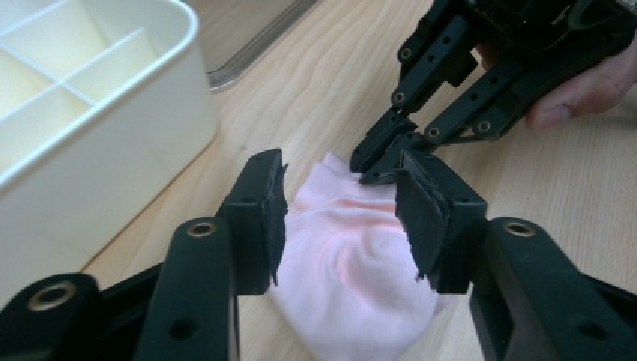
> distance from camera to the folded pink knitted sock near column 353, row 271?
Depth: 161 mm.
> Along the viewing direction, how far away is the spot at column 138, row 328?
66 mm from the camera.
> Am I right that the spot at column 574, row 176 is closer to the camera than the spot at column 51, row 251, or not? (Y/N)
N
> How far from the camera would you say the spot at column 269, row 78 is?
The spot at column 269, row 78 sits about 246 mm away.
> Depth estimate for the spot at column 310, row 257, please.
It's about 171 mm away.
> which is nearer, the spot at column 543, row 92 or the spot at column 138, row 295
The nearer one is the spot at column 138, row 295.
